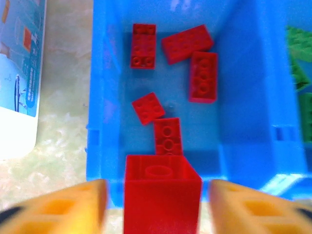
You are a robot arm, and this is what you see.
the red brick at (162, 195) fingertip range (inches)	0.8
